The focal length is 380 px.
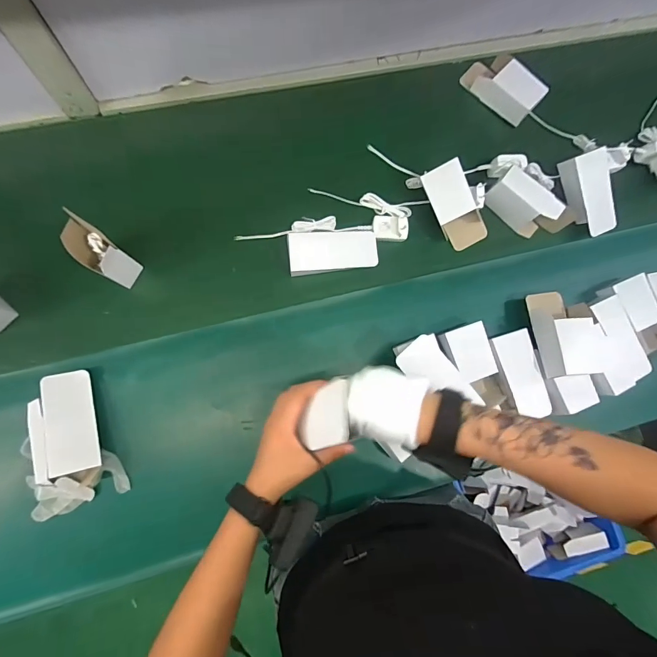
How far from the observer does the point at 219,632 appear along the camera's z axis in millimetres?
345

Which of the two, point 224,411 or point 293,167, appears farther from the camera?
point 293,167

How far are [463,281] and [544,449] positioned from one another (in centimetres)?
39.3

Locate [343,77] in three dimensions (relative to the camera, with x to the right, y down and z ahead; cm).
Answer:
(2.8, -48.4, 74.1)

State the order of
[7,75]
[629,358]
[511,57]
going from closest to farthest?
[629,358]
[511,57]
[7,75]

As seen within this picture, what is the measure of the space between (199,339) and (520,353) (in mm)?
527

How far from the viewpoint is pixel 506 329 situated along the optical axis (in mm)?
664

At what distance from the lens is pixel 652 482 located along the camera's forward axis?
0.980 feet

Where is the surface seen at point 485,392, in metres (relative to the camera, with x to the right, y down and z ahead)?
(0.270, 0.110, 0.657)

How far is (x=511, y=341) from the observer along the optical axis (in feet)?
2.123

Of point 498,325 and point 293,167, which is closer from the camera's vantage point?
point 498,325

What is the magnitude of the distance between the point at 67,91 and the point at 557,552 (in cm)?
151.4

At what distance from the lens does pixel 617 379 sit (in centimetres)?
61.5

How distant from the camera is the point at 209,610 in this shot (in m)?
0.344

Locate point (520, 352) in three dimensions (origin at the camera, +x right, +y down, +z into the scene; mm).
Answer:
(321, 40, 642)

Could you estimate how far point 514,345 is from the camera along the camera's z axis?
2.119 feet

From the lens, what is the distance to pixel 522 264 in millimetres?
670

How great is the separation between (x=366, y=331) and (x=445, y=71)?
0.540 meters

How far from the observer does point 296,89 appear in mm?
749

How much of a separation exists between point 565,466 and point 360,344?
372 millimetres

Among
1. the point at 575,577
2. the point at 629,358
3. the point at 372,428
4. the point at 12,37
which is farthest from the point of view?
the point at 575,577

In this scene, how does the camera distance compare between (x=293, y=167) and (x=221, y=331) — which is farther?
(x=293, y=167)

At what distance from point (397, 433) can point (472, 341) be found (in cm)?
32.2
